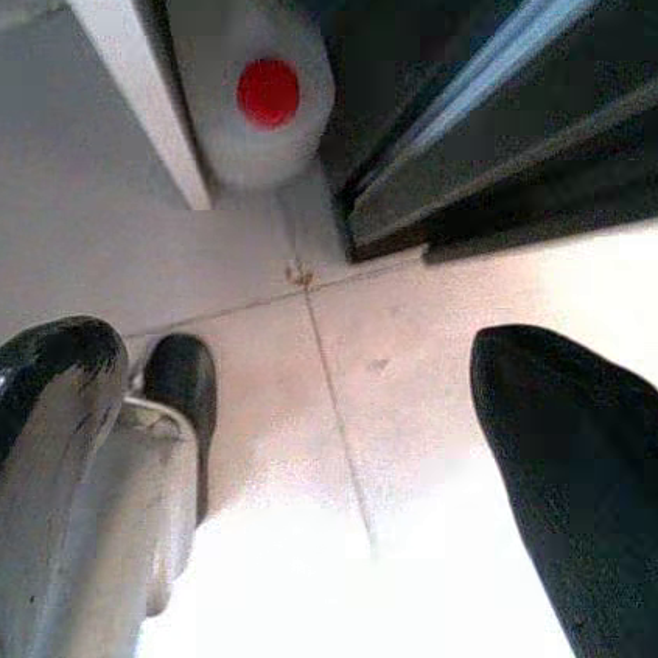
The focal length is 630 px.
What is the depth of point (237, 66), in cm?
43.3
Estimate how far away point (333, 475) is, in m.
0.624
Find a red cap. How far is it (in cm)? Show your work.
Position in the image: (268, 91)
Endpoints: (268, 59), (268, 128)
Size in the image = 128 - 59 = 69 px
Real size ≈ 4.6 cm
Depth = focal length · real size / size in the image = 630 · 4.6 / 69 = 42.0 cm
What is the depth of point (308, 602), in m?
0.621
